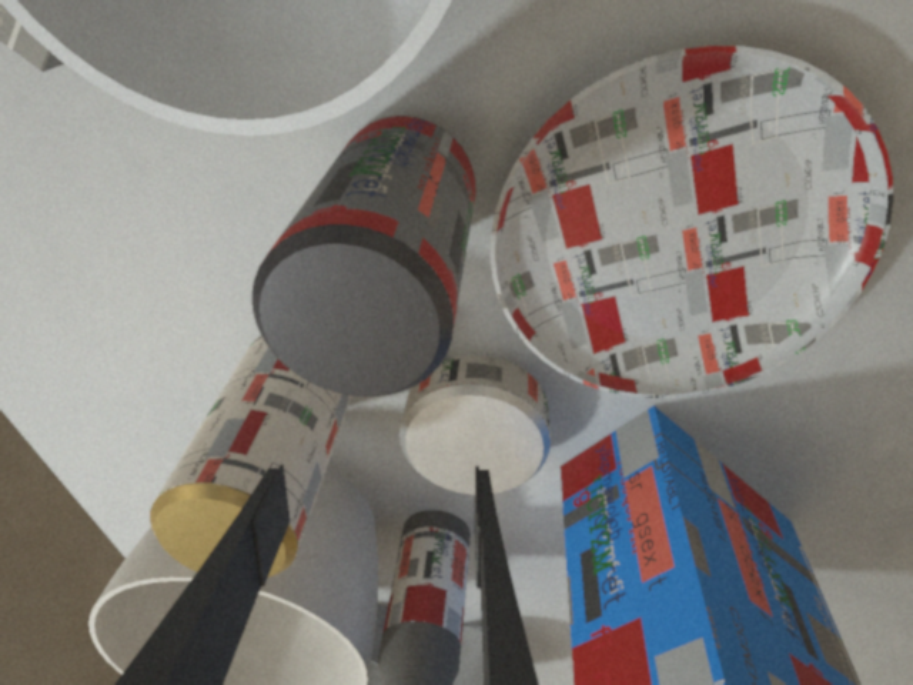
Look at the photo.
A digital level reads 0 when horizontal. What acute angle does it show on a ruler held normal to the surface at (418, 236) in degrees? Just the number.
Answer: 0
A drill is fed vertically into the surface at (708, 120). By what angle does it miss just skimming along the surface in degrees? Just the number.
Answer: 90
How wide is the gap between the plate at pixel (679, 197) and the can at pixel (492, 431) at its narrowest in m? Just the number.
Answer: 0.021
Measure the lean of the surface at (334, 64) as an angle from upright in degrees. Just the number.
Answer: 23
